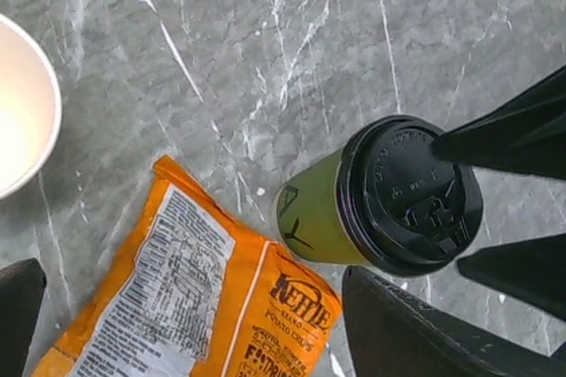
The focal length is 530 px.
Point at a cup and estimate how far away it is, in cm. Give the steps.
Position in the image: (380, 203)
Endpoints: (339, 150), (425, 273)
Size in pixels = √((425 − 339)² + (273 − 150)²) = 150 px
Physical size ≈ 8.0 cm
Depth = focal length × physical size ÷ size in pixels = 530 × 8.0 ÷ 150 = 28.3 cm
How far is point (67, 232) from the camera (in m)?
0.32
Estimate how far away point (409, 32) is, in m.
0.45
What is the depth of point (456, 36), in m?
0.47
